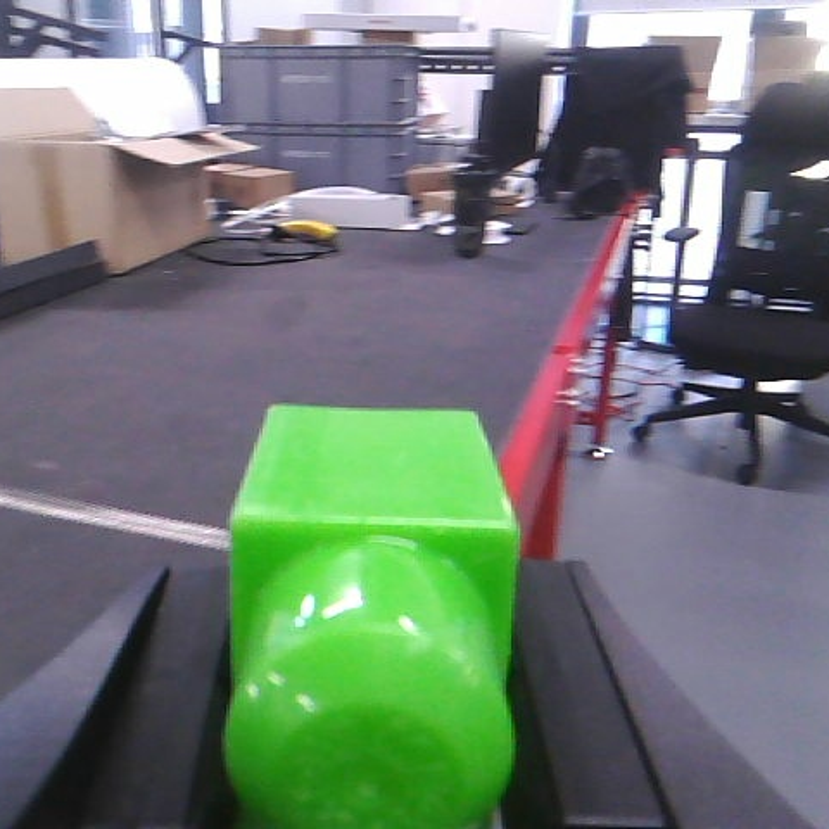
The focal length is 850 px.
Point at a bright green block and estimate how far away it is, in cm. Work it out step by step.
Location: (373, 522)
Endpoints: (231, 615), (509, 622)
Span in pixels = √((509 − 231)² + (622 − 615)²) = 278 px
Real span ≈ 3.1 cm
Distance from the camera = focal length × real span ÷ span in pixels = 850 × 3.1 ÷ 278 = 9.5 cm
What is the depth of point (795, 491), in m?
2.406
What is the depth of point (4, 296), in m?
1.396
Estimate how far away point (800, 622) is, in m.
1.866
